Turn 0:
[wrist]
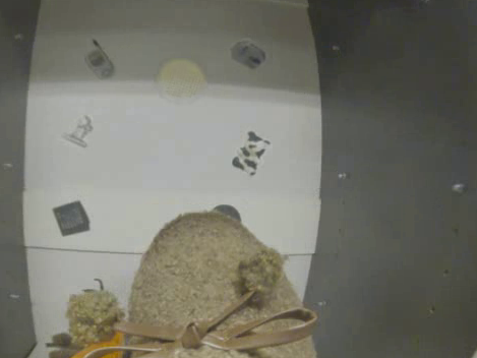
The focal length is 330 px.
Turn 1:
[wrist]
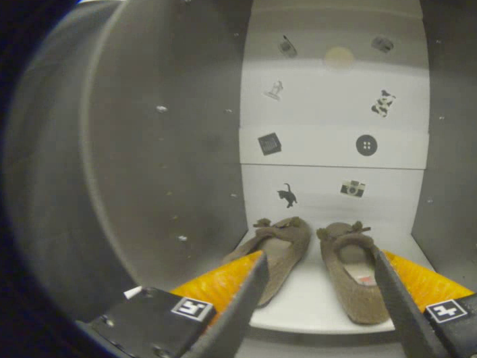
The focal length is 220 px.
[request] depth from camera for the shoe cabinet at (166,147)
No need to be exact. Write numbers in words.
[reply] Twenty-four centimetres.
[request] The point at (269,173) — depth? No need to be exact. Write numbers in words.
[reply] Forty-one centimetres.
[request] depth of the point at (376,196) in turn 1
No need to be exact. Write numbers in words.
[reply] Thirty-four centimetres.
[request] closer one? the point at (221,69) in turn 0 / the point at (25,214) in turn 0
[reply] The point at (25,214) in turn 0.
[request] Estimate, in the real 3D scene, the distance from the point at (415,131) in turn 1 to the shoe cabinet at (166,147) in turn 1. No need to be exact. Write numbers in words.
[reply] Thirty-eight centimetres.
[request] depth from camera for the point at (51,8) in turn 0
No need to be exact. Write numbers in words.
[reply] Thirty-three centimetres.
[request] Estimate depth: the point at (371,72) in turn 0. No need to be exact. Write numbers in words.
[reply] Thirty centimetres.
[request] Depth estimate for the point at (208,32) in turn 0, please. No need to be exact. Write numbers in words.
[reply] Thirty-eight centimetres.
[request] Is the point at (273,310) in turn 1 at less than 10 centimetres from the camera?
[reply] No.
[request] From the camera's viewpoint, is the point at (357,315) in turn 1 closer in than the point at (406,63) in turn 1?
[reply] Yes.
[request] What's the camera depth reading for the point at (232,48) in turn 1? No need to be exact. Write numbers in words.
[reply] Thirty-two centimetres.
